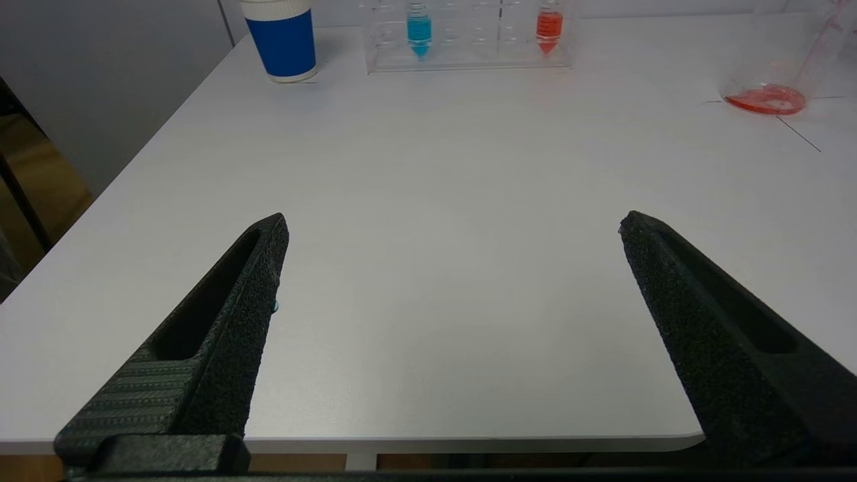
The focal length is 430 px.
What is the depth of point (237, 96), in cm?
47.9
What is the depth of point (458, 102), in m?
0.44
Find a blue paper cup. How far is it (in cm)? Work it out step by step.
Position in the image: (292, 61)
Endpoints: (255, 42), (313, 36)
Size in pixels = √((313 − 255)² + (42 − 36)²) = 58 px
Actual size ≈ 6.3 cm
Depth = focal length × actual size / size in pixels = 430 × 6.3 / 58 = 46.7 cm
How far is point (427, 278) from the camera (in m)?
0.28
